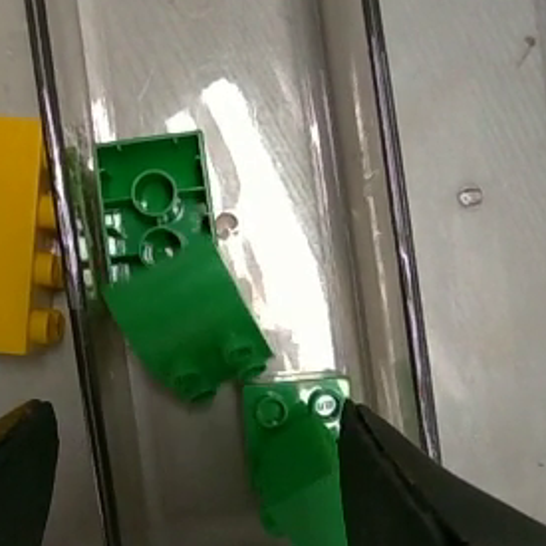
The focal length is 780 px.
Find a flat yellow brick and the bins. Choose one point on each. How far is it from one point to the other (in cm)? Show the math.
Flat yellow brick: at (6, 235), depth ≈ 21.0 cm
Bins: at (497, 245), depth ≈ 24.7 cm
Difference in the image plane ≈ 14.5 cm
Depth difference = 24.7 - 21.0 = 3.7 cm
Distance = √(difference in the image plane² + depth difference²) = √(14.5² + 3.7²) = 15.0 cm
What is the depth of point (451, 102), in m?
0.245
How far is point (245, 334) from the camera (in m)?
0.203
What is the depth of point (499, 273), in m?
0.247
